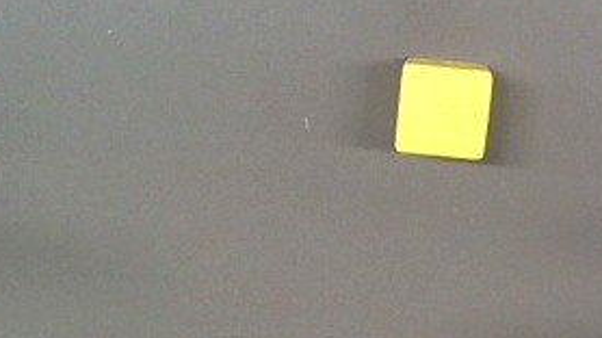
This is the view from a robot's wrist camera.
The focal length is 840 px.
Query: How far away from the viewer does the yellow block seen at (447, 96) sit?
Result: 45.8 centimeters
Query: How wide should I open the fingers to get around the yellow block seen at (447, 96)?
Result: 4.9 centimeters
